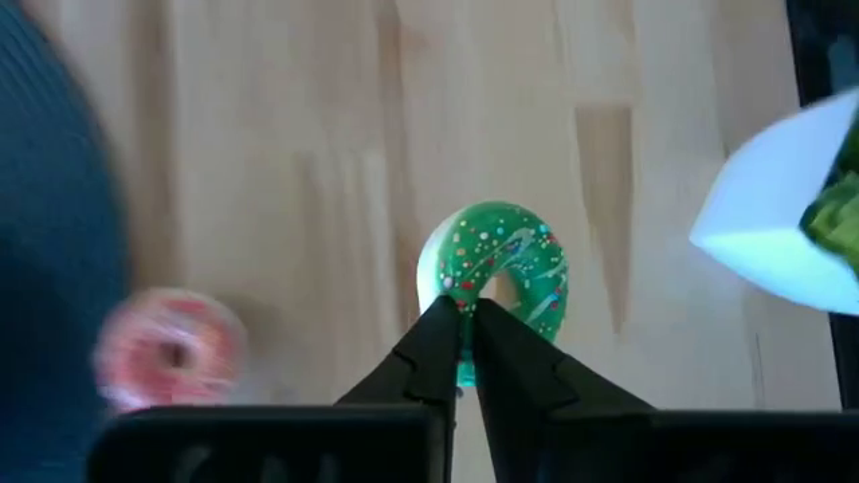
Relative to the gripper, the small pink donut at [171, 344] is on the left.
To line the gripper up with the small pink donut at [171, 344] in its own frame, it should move 0.112 metres to the left and 0.038 metres down.
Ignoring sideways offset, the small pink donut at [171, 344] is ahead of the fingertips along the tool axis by 0.048 metres.
